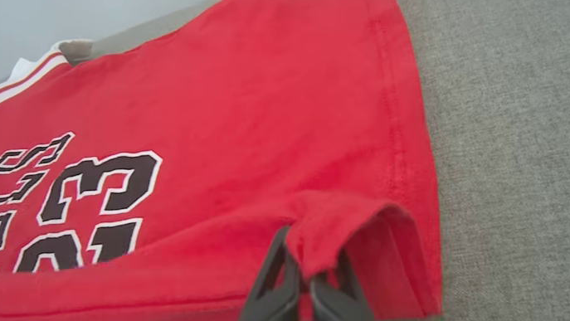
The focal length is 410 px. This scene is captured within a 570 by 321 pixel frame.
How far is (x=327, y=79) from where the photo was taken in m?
0.22

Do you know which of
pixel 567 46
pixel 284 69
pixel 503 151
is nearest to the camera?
pixel 503 151

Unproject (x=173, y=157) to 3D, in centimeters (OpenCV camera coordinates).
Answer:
(-6.0, -0.1, 23.0)

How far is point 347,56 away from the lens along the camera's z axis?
22.9 cm

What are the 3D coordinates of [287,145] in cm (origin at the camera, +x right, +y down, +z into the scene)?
(0.1, -0.7, 20.2)

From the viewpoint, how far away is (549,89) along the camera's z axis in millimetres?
166

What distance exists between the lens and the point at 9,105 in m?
0.35

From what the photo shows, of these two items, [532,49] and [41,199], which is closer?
[532,49]

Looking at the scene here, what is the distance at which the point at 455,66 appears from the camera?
0.639 ft

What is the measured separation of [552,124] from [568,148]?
1.4 cm

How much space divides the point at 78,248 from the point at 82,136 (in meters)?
0.10

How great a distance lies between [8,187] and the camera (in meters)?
0.27

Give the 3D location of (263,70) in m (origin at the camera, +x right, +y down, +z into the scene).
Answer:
(-0.012, -0.052, 0.251)

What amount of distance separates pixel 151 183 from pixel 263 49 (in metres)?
0.11

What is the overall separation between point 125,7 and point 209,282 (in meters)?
0.53

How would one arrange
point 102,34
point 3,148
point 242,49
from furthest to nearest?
1. point 102,34
2. point 3,148
3. point 242,49

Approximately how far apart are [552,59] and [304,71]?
12.1 cm

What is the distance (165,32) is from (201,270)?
26.0 cm

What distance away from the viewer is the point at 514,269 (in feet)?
0.42

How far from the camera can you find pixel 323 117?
20.5 centimetres

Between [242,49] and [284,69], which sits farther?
[242,49]

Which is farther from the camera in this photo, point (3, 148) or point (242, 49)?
point (3, 148)

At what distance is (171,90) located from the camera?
0.898 ft
